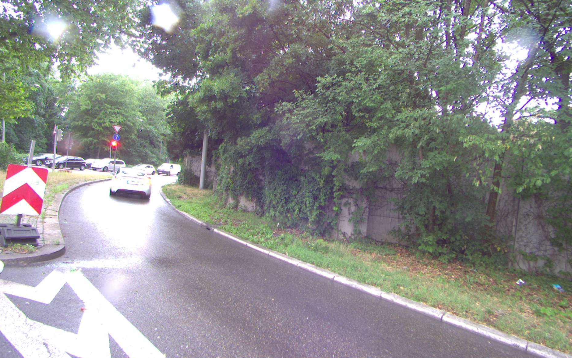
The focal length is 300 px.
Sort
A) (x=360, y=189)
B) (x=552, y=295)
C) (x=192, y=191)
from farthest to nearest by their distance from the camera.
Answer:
1. (x=192, y=191)
2. (x=360, y=189)
3. (x=552, y=295)

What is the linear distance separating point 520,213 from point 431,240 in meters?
2.25

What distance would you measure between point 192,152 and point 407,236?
19.9 metres

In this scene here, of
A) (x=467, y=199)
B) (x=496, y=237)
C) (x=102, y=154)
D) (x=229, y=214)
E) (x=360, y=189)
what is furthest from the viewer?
(x=102, y=154)

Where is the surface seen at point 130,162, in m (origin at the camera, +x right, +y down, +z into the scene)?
(-32.67, -3.29, 63.34)

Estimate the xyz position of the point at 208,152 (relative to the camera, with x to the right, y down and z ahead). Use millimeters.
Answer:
(-6346, -2081, 24667)

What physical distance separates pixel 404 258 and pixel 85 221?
8.28m

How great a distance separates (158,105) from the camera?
6347cm

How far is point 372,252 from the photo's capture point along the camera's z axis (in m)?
7.97

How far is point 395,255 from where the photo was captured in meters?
7.82

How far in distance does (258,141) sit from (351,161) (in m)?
3.00

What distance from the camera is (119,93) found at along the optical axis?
179 ft

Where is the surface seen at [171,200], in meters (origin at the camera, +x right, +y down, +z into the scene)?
(-6.04, 1.08, 15.86)

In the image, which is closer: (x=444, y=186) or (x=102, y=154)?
(x=444, y=186)

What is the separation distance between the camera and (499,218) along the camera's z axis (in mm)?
7908

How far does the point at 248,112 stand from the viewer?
30.9ft

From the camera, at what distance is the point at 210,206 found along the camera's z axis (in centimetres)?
1397

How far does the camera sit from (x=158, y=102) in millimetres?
63668

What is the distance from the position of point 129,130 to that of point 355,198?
5780 cm

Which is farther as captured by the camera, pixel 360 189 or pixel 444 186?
pixel 360 189

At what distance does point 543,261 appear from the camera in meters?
7.17

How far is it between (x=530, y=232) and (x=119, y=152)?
6451 centimetres
